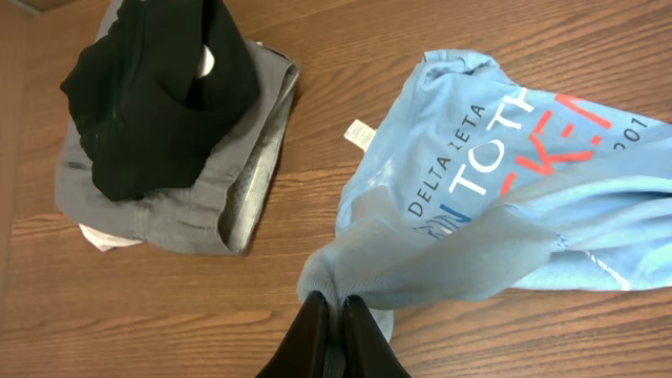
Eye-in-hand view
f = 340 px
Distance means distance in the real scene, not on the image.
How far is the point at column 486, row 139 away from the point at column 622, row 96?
138 millimetres

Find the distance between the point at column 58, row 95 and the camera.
563 millimetres

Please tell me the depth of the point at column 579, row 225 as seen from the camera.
274 millimetres

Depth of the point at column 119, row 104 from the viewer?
324 millimetres

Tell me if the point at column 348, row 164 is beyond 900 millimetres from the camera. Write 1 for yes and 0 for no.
0

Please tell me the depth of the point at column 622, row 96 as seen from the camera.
334 millimetres

